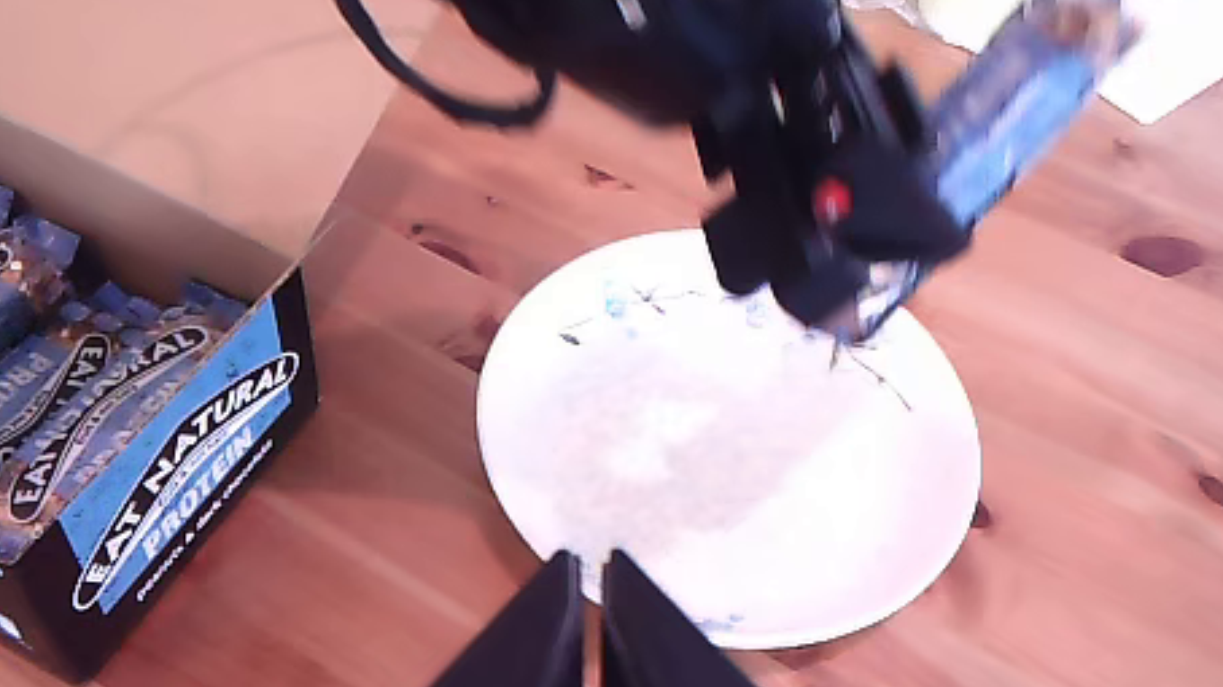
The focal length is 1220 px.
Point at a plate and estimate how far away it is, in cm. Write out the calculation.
Location: (787, 475)
Edge pixels: (488, 356), (963, 537)
Apparent size = √((963 − 488)² + (537 − 356)²) = 508 px
Actual size ≈ 19.1 cm
Depth = focal length × actual size / apparent size = 1220 × 19.1 / 508 = 45.9 cm
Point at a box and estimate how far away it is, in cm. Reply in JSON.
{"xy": [76, 1], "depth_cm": 47.4}
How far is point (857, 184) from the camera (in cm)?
25.3
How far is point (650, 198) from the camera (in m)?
0.596
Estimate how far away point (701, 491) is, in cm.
47.8
